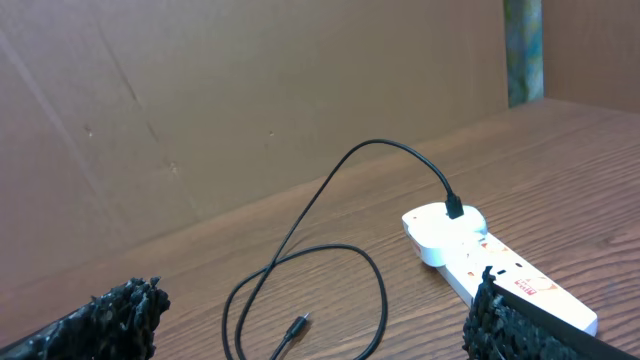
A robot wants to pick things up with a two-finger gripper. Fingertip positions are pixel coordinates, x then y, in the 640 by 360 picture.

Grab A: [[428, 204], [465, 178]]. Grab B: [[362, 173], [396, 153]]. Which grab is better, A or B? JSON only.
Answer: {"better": "A", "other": "off_balance"}

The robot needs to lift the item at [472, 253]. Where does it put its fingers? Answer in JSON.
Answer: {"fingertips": [[407, 223], [475, 179]]}

